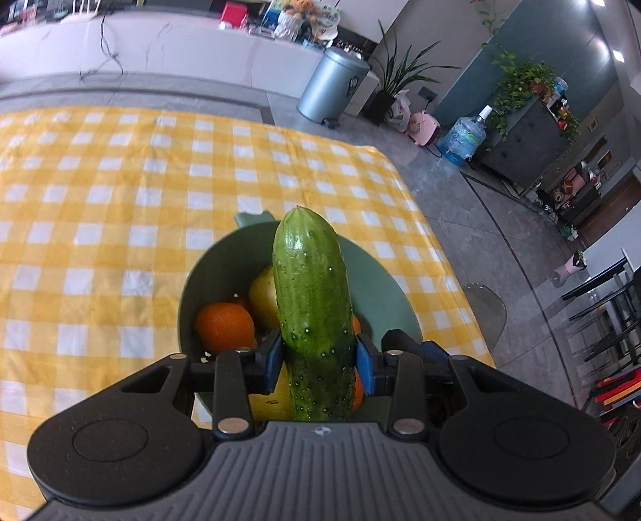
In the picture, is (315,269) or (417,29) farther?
(417,29)

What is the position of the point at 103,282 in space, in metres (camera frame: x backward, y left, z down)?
(-0.222, 0.202, 0.013)

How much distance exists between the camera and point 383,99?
5.686 ft

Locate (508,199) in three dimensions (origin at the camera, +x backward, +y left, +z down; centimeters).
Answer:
(-256.2, -189.7, -69.8)

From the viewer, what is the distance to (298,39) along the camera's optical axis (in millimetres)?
1348

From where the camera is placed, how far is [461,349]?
15.07 inches

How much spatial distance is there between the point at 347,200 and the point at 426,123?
1.866m

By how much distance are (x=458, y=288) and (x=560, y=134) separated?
10.264 feet

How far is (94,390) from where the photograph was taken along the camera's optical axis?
0.172 metres

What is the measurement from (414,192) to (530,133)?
1.785 m

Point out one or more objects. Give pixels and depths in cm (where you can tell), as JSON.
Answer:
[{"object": "green cucumber", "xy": [311, 304], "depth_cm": 12.1}, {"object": "clear chair", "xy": [487, 308]}, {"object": "yellow-and-white checked cloth", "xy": [100, 192], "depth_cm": 26.6}, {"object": "yellow-green fruit", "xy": [263, 298], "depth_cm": 24.3}, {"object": "green bowl", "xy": [216, 260], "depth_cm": 21.4}]

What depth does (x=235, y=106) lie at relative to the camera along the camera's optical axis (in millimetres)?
1242

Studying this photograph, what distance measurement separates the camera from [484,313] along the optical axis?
2.301 ft

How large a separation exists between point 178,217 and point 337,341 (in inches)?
10.01

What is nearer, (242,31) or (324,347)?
(324,347)

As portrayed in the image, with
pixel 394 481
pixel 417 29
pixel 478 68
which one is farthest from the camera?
pixel 478 68

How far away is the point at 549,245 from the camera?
2637 millimetres

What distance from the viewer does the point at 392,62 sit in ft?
5.048
